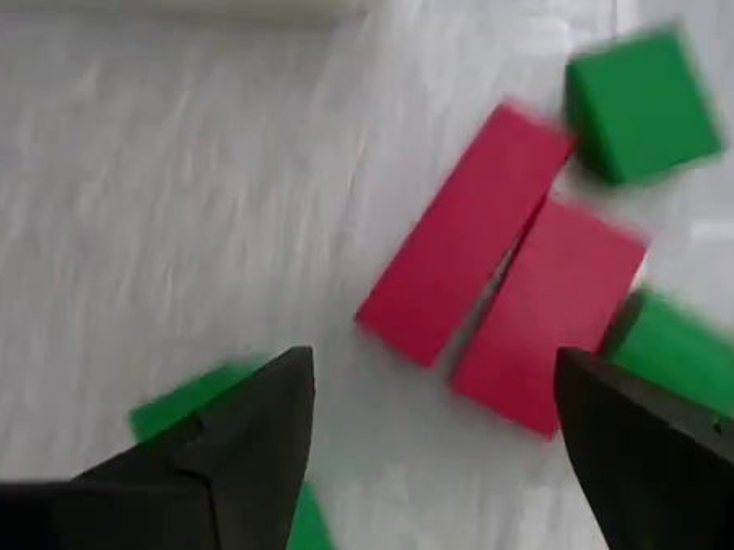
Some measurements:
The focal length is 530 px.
Estimate, in the real 3D scene, the distance from pixel column 306, row 65 to pixel column 695, row 259. Measure in cm. Leave out the unit.
13.3
What is the distance between the camera and pixel column 306, row 65 (cm)? Leave out the unit.
17.3
What is the distance between the camera and pixel column 116, row 21 (cm)? Leave out the unit.
18.5
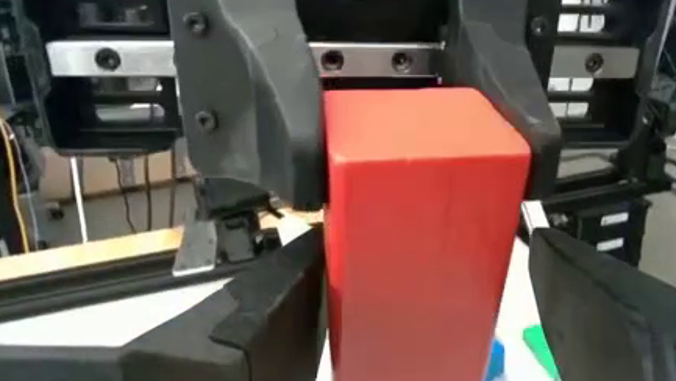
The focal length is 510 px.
Estimate, in the real 3D scene, the distance from pixel column 556, row 77 to pixel column 19, row 108. Measure in cm. Leave out the unit.
220.1
What is the distance between the camera and pixel column 46, row 241 (cm)? Leave out the unit.
243.1
What is the distance between the camera and pixel column 206, row 270 (cm)? Leave out the unit.
64.0
